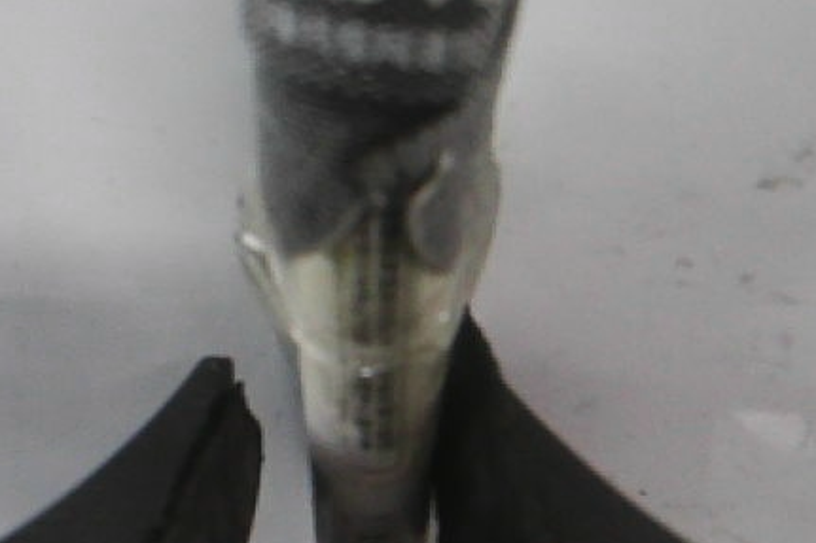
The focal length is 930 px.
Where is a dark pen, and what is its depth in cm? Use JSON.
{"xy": [375, 180], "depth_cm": 8.3}
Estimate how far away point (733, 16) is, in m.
0.098
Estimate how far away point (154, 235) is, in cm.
12.3
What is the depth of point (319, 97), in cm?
8.0
